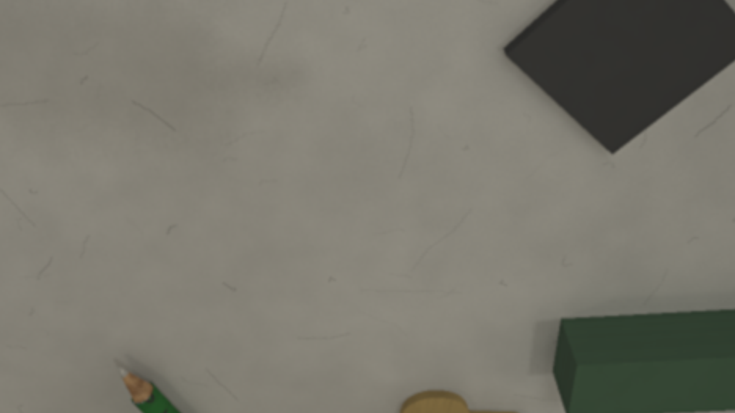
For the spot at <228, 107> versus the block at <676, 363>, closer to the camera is the spot at <228, 107>.
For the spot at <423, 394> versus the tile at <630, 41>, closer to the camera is the tile at <630, 41>.
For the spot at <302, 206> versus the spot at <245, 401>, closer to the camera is the spot at <302, 206>.
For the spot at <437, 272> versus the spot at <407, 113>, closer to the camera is the spot at <407, 113>.
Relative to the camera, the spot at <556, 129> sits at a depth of ten inches.
